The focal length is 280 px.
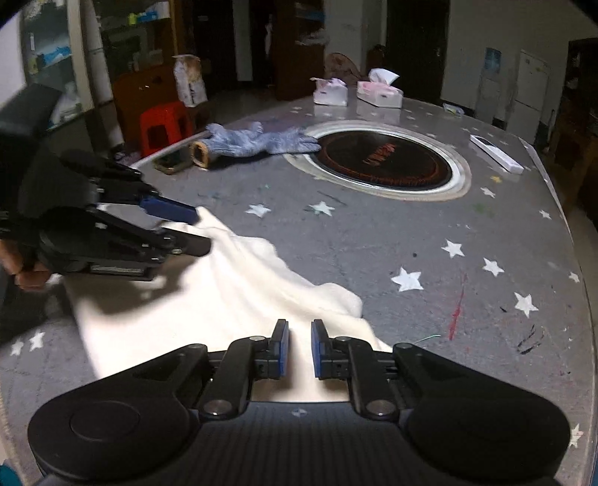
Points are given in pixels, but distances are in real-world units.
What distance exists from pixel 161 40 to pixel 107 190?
2470 mm

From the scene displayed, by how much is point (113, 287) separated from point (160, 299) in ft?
0.202

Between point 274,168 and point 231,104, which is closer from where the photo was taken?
point 274,168

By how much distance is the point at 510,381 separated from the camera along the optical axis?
0.144 meters

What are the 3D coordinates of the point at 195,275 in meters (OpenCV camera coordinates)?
(-0.077, 0.013, 0.197)

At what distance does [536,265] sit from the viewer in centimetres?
22.7

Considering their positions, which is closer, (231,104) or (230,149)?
(230,149)

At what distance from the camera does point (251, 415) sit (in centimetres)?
5.5

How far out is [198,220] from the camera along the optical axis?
24.8 cm

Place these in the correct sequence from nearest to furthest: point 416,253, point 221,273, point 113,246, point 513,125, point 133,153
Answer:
point 113,246 < point 221,273 < point 416,253 < point 133,153 < point 513,125

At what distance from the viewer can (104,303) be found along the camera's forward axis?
18.4cm

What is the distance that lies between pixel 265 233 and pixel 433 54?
4.885 metres

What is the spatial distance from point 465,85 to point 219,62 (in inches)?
159.80

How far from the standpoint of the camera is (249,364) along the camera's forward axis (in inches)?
3.10

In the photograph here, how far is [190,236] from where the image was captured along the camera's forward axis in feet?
0.668

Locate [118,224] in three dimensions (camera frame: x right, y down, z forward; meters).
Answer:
(-0.117, -0.022, 0.152)

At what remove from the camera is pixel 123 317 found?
0.547ft

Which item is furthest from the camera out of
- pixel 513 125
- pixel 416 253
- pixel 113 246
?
pixel 513 125

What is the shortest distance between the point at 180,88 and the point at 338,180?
6.910 feet

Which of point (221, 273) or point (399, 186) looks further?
point (399, 186)

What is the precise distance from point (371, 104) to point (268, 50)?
362.4cm

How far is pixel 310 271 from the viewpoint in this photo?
0.227 m

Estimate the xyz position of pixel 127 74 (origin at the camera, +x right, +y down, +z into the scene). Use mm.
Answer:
(-1267, -1358, 1415)
